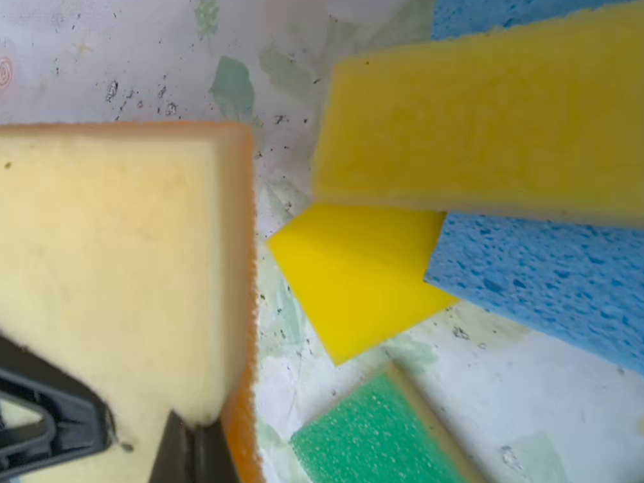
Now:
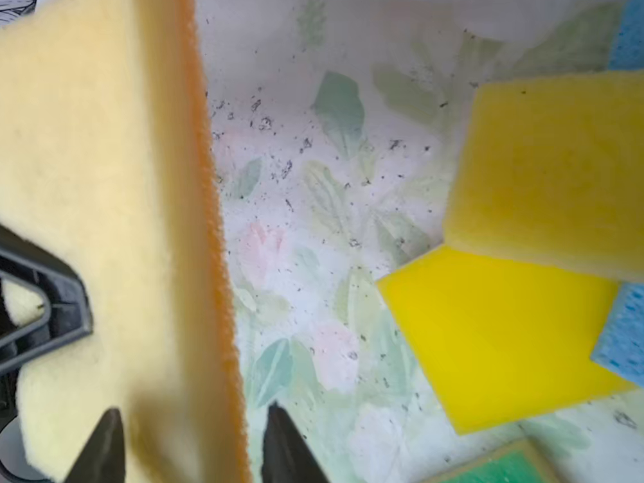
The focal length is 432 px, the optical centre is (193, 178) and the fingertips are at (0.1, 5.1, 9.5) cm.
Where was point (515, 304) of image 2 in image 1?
[371, 245]
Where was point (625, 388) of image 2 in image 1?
[452, 302]
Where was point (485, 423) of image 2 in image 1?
[355, 352]
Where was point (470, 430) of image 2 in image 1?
[344, 360]
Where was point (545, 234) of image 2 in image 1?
[384, 179]
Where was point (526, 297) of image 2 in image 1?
[379, 238]
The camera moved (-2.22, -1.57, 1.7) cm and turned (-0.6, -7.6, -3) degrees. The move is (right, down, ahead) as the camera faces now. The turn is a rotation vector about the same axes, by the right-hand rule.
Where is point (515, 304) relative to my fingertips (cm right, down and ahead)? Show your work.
Match in image 1: (371, 245)
Lens distortion: small
With the camera's turn undone = (371, 245) rotated by (0.6, 7.6, 3) degrees = (438, 256)
Disparity in x = 438 − 515 = -77 px
Pixels from centre = 438 − 193 = 245 px
Depth = (focal length × move right − pixels from centre × move ahead) ÷ disparity = (432 × (-2.22) − 245 × 1.7) ÷ (-77) = (-959.04 − 416.5) ÷ (-77) = -1375.54 ÷ (-77) = 17.9 cm
Right of the camera ≈ 13.4 cm
Down from the camera ≈ 4.9 cm
Offset = (right, down, depth) − fingertips = (13.4, 4.9, 17.9) − (0.1, 5.1, 9.5) = (13.3, -0.2, 8.4) cm
Would closing now pinch that exact spot? no
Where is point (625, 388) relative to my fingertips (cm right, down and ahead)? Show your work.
Match in image 1: (452, 302)
Lens distortion: small
With the camera's turn undone = (452, 302) rotated by (0.6, 7.6, 3) degrees = (528, 325)
Disparity in x = 528 − 625 = -97 px
Pixels from centre = 528 − 193 = 335 px
Depth = (focal length × move right − pixels from centre × move ahead) ÷ disparity = (432 × (-2.22) − 335 × 1.7) ÷ (-97) = (-959.04 − 569.5) ÷ (-97) = -1528.54 ÷ (-97) = 15.8 cm
Right of the camera ≈ 15.9 cm
Down from the camera ≈ 7.2 cm
Offset = (right, down, depth) − fingertips = (15.9, 7.2, 15.8) − (0.1, 5.1, 9.5) = (15.8, 2.1, 6.3) cm
Would closing now pinch that exact spot? no
